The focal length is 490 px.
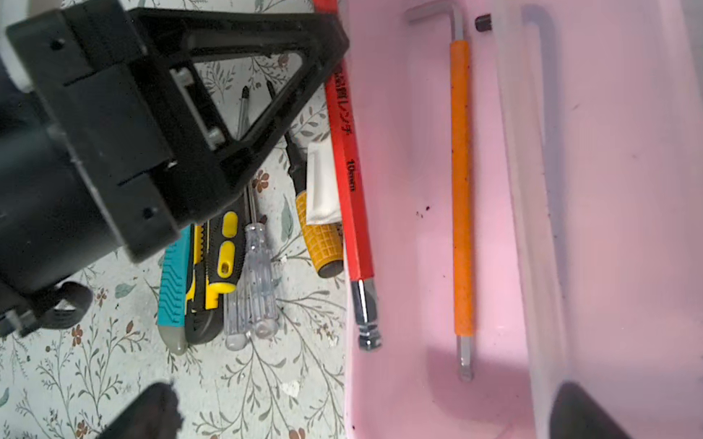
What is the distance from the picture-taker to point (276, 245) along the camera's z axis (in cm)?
36.4

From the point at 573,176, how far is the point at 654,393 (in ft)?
0.317

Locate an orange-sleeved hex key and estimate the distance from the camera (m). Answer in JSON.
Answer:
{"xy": [461, 175], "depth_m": 0.275}

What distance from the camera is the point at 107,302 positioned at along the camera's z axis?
471mm

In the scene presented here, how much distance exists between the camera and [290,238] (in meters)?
0.357

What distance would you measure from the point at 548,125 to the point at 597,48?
4.6 centimetres

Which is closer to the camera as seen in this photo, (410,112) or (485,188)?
(485,188)

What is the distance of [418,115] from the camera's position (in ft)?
0.990

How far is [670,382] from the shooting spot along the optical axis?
223 mm

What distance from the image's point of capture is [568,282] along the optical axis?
9.74 inches

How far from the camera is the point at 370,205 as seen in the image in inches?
9.95

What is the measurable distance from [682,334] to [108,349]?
1.436ft

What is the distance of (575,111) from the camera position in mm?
249

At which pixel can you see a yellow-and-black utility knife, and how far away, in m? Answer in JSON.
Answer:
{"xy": [219, 264], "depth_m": 0.339}

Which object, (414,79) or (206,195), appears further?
(414,79)

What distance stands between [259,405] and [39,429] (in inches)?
11.20

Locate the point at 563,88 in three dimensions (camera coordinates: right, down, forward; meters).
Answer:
(0.115, -0.067, 0.253)

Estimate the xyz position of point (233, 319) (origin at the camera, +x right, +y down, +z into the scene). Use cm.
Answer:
(-8.2, 6.2, 36.0)

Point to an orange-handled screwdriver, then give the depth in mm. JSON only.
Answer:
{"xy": [325, 240], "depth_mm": 314}

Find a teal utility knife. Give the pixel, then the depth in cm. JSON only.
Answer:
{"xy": [171, 291], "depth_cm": 39.9}

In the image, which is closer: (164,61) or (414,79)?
(164,61)
